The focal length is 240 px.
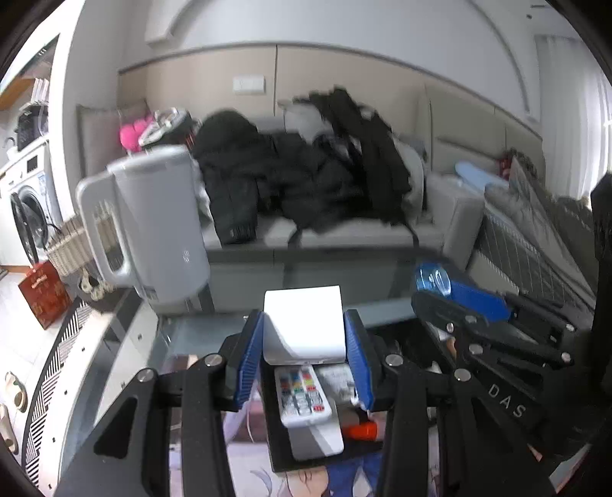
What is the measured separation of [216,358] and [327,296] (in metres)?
0.065

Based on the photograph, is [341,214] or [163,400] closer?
[163,400]

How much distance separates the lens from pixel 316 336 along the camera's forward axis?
110 mm

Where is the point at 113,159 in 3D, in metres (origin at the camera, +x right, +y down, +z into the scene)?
(-0.969, -0.481, 0.822)

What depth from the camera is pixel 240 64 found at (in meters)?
0.951

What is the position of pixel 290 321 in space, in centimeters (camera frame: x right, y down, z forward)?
(-0.7, 3.4, 11.5)

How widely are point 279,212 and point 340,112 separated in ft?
1.554

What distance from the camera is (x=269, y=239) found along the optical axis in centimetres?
69.9

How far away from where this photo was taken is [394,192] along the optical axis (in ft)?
2.422

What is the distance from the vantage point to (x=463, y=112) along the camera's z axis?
1077 millimetres

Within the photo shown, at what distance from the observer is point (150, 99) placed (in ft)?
3.091

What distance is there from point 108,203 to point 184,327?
0.677 ft

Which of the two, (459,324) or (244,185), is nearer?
(459,324)

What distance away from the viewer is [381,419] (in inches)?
6.83

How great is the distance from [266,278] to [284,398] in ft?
0.851

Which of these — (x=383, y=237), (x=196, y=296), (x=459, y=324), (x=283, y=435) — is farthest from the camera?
(x=383, y=237)

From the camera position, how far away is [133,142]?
80.7 cm

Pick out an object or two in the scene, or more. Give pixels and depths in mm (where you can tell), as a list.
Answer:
- wicker basket [70,244]
- red box [44,292]
- sofa [344,233]: 749 mm
- black bin [283,450]: 121 mm
- washing machine [27,213]
- grey-white kettle [152,221]: 267 mm
